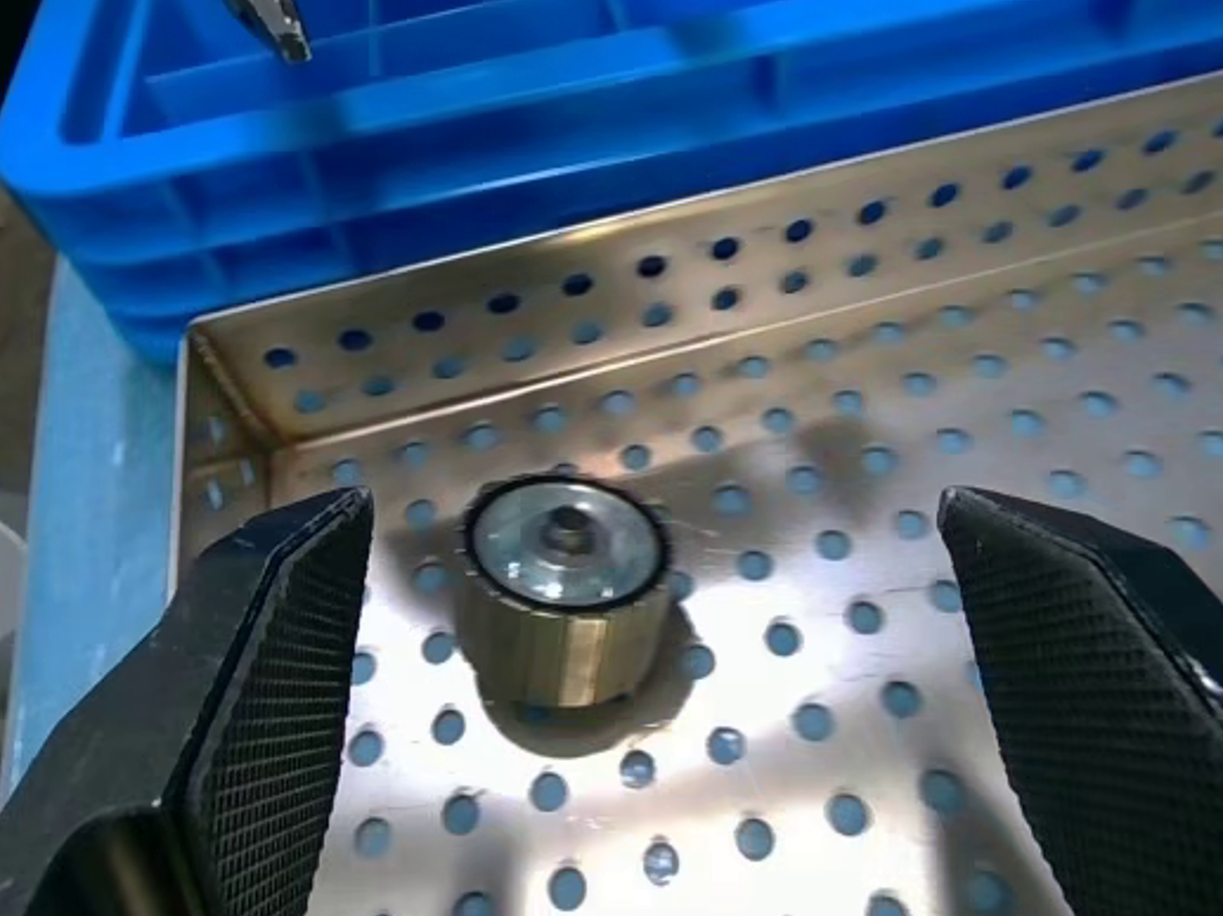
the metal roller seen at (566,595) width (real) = 0.031 metres
